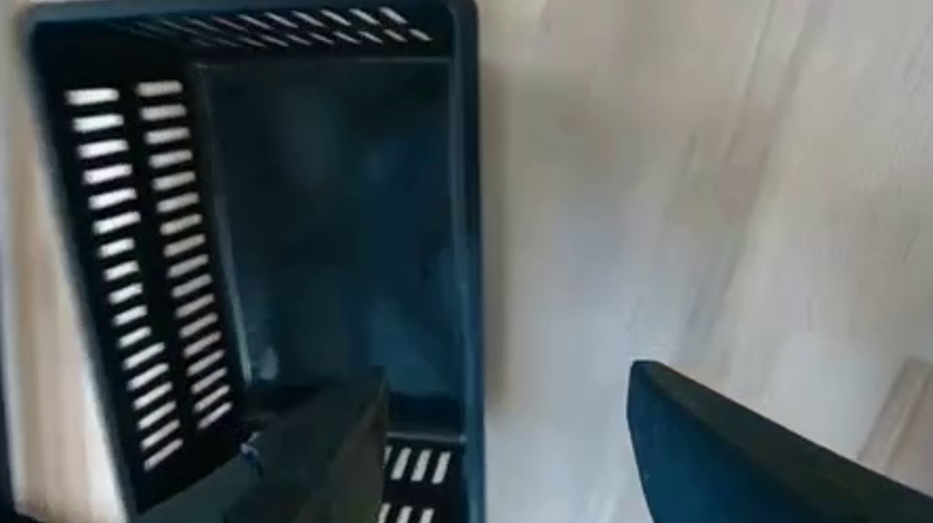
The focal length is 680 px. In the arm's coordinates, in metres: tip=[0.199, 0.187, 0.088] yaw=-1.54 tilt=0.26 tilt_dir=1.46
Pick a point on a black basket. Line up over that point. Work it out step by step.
Black basket: at (261, 112)
Where the gripper would land: (577, 241)
Gap right in the picture ≈ -0.098 m
Gap up in the picture ≈ 0.037 m
Picture right, in the arm's axes = (cos(yaw), sin(yaw)) = (cos(-1.54), sin(-1.54)) = (0.031, -1.000)
Picture up, in the arm's axes = (-sin(yaw), cos(yaw)) = (1.000, 0.031)
Move = gap right × picture right + gap up × picture up = -0.098 × (0.031, -1.000) + 0.037 × (1.000, 0.031) = (0.034, 0.099) m
Target = tip + move = (0.199, 0.187) + (0.034, 0.099) = (0.233, 0.286) m
Distance to move = √(0.034² + 0.099²) = 0.105 m
Lined up already (within 0.02 m)? 0.105 ≥ 0.02, so no
